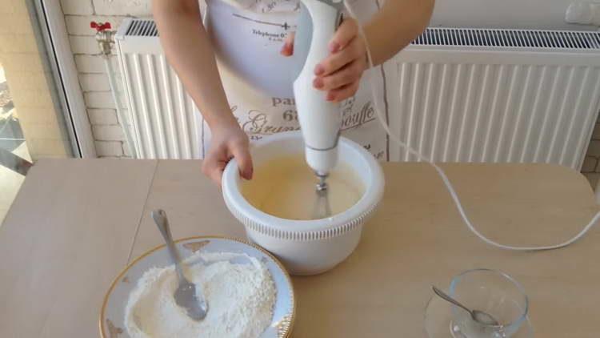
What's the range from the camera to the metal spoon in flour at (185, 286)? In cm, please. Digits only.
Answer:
142.5
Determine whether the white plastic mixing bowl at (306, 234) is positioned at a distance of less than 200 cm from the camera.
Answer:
Yes.
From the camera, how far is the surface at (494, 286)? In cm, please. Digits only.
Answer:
142.7
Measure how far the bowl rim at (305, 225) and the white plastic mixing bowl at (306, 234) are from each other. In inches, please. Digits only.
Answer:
0.5
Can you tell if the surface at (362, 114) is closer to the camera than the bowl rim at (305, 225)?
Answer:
No.
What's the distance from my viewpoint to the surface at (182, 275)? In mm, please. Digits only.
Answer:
1439
